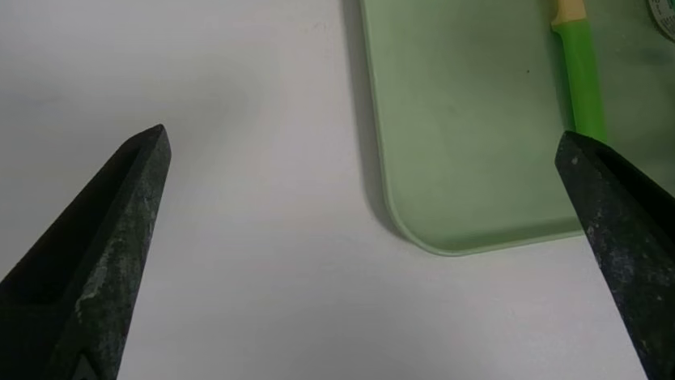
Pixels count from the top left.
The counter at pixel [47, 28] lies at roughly 223 mm from the camera.
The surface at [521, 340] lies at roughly 275 mm from the camera.
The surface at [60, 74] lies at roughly 225 mm from the camera.
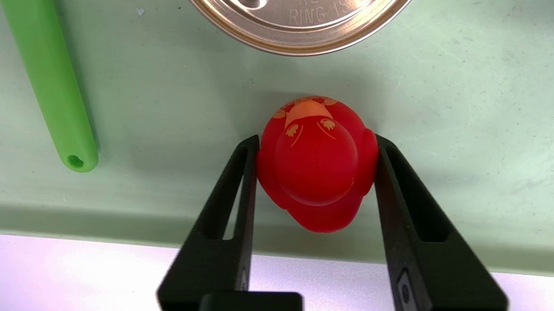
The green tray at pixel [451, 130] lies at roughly 118 mm from the camera.
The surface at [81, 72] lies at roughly 113 mm from the camera.
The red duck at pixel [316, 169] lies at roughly 95 mm from the camera.
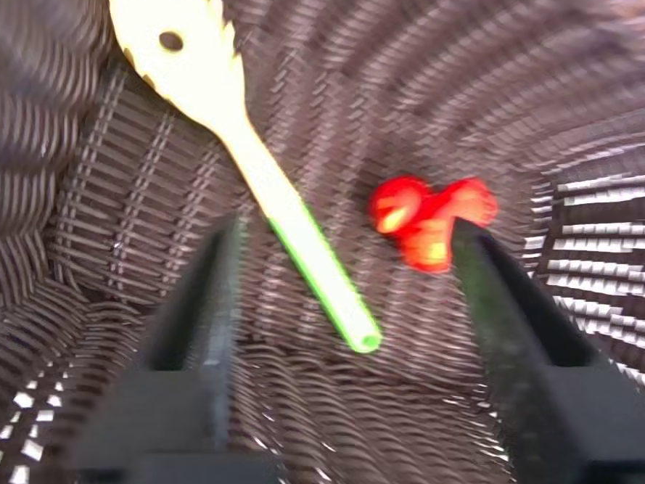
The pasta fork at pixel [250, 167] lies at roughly 195 mm from the camera.
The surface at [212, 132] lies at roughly 196 mm from the camera.
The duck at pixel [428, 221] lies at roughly 196 mm from the camera.
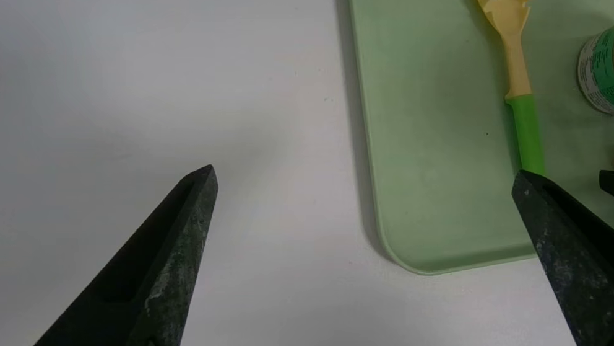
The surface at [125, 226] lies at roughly 236 mm from the camera.
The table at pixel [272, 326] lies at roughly 241 mm from the camera.
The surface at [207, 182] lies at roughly 116 mm from the camera.
